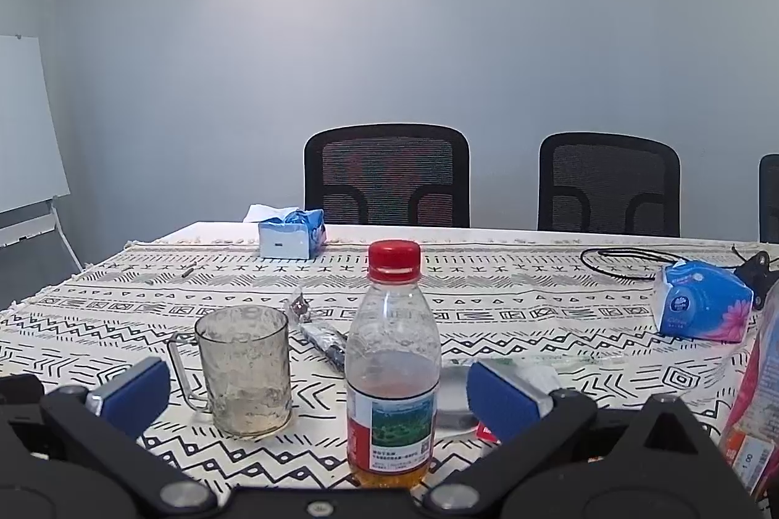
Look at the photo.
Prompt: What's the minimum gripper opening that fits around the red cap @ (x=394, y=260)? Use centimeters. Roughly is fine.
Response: 3 cm

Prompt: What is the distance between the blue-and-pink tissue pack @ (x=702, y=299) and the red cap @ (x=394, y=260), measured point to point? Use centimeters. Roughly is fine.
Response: 48 cm

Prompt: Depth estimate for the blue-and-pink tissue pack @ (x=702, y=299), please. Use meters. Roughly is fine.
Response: 0.44 m

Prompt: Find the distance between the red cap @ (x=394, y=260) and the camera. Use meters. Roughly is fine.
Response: 0.27 m

